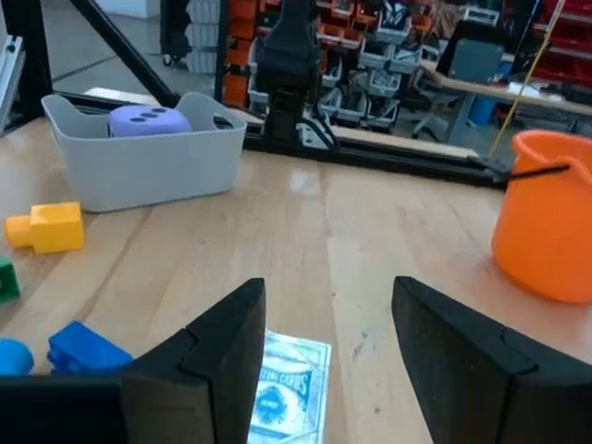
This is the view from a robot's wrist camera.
Operator: Give me the direct distance from the surface at (259, 253) to the white card located at (290, 378). (in cm) Just the number.
Robot: 15.7
Operator: Give me the direct distance from the surface at (63, 324) to the surface at (532, 239). (in cm) Just the number.
Robot: 40.9
Operator: Give me the direct distance from the surface at (344, 305) to the surface at (249, 137). (in cm) Just the number.
Robot: 34.4
